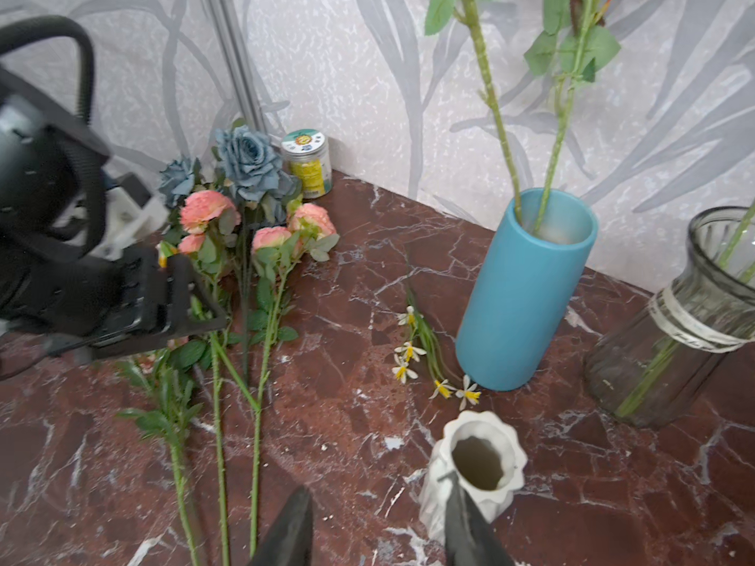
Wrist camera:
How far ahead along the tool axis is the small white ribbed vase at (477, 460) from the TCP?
0.12 meters
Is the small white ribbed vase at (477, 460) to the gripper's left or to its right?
right
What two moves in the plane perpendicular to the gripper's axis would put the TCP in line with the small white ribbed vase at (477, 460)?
right 0.07 meters / down 0.12 meters
